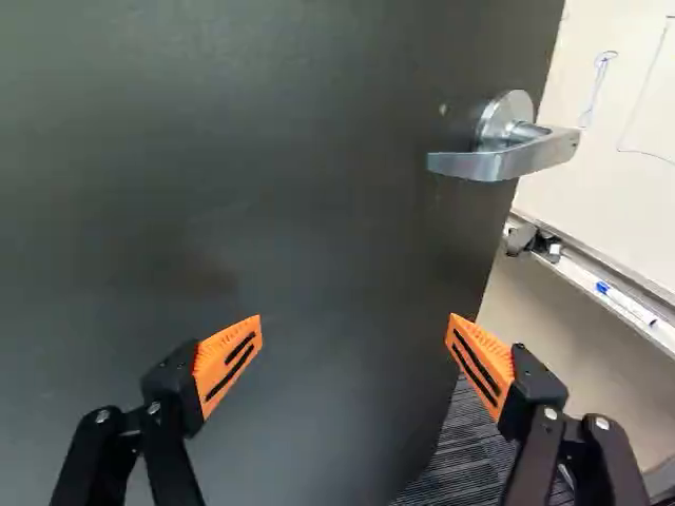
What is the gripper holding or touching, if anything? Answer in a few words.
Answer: Nothing; its jaws are open.
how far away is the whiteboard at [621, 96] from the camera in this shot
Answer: 47.9 cm
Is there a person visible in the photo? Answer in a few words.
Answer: No, nobody is visible.
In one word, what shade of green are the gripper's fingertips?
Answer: Orange
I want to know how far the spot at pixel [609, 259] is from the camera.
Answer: 54.6 cm
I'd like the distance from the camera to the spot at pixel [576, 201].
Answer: 60.7 cm
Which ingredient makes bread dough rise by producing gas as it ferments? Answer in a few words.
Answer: Yeast.
